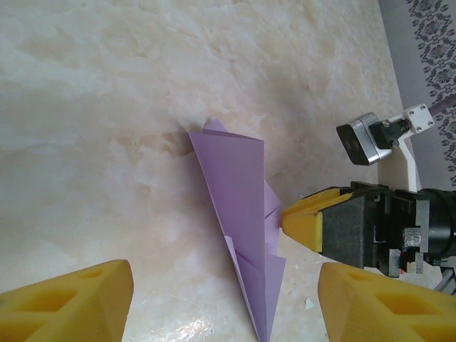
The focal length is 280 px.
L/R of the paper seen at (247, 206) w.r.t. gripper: Right
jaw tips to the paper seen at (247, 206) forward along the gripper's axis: 11.1 cm
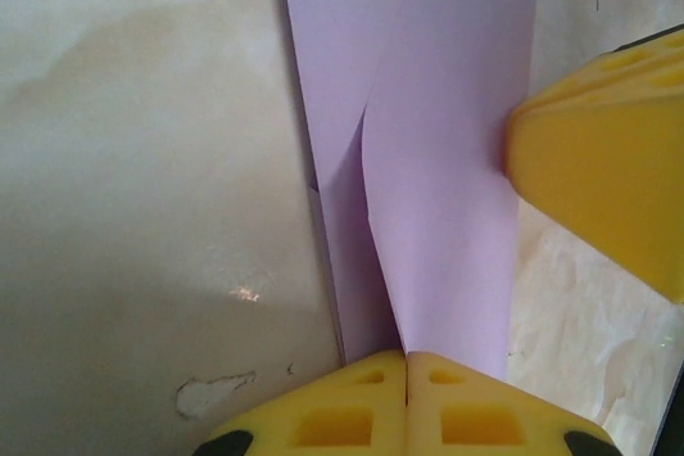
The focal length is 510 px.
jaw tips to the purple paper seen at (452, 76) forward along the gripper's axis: 3.7 cm
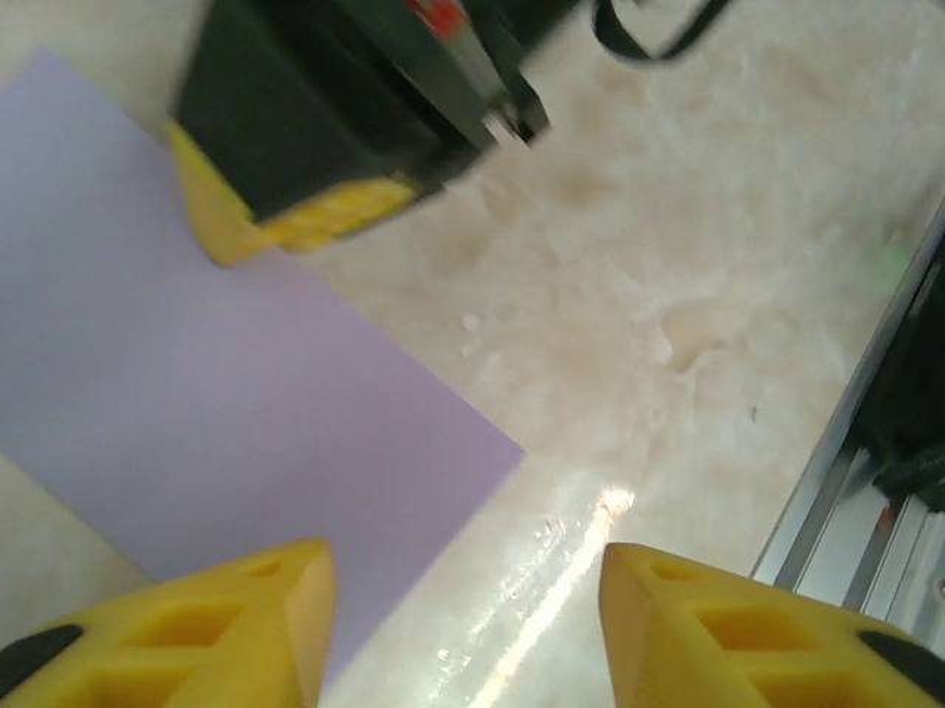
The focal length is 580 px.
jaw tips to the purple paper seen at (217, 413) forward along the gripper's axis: 8.9 cm
